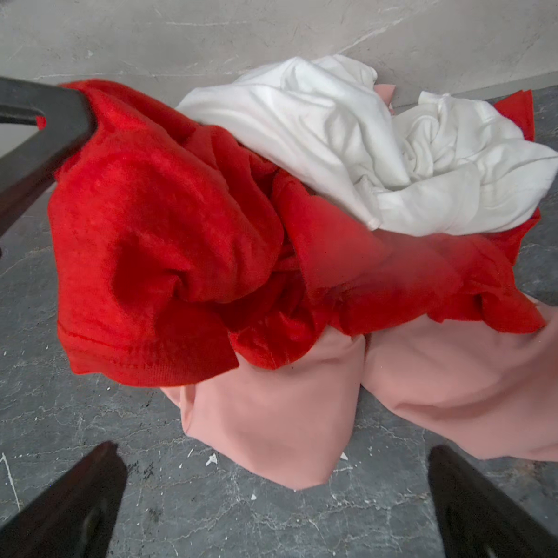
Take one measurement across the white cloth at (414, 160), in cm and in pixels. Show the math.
True size ~ 25.7 cm
Edge pixels: (193, 90), (539, 201)
Size in pixels = sqrt((539 - 193)**2 + (201 - 90)**2) = 363 px
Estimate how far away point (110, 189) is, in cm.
11.0
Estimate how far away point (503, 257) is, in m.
0.230
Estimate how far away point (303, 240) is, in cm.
17.2
